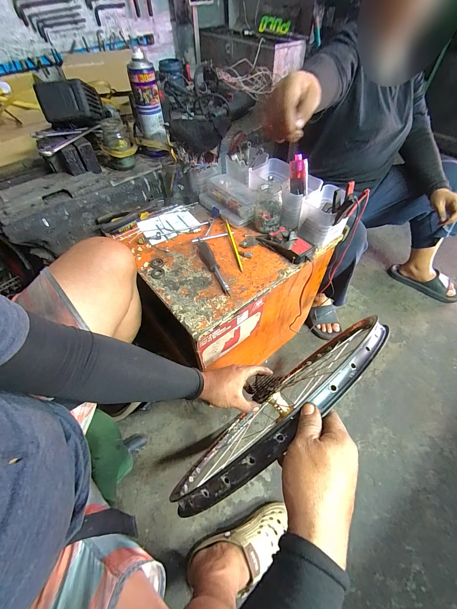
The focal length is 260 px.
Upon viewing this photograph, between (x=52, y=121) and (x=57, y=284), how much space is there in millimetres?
483

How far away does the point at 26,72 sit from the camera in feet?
2.85

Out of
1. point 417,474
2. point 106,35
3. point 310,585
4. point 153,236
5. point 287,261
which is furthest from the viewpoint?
point 106,35

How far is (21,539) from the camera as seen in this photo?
25.5 cm

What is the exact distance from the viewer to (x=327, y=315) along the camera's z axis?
1002mm

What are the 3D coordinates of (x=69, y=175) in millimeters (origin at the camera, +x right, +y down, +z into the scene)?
(-391, -317, 634)

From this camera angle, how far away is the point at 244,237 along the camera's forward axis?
0.65 meters

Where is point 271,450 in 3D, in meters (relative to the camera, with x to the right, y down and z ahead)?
(0.054, 0.185, 0.326)

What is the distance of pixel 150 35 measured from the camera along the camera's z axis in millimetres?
1044

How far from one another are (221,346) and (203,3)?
134.5cm

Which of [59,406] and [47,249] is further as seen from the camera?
[47,249]

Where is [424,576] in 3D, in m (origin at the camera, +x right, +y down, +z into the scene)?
(0.475, 0.660, 0.624)

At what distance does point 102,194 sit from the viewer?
0.66 metres

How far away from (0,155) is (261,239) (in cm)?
70.0

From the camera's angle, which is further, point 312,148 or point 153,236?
point 312,148

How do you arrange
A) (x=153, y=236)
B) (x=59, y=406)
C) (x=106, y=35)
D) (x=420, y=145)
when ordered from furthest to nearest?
(x=106, y=35) > (x=420, y=145) > (x=153, y=236) > (x=59, y=406)

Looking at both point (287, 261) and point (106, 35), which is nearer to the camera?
point (287, 261)

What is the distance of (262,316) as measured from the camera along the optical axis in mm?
656

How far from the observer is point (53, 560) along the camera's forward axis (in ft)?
0.99

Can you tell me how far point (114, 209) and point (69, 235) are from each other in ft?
0.43

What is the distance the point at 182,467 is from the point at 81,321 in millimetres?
565

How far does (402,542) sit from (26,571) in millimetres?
829

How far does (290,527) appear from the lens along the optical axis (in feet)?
0.76
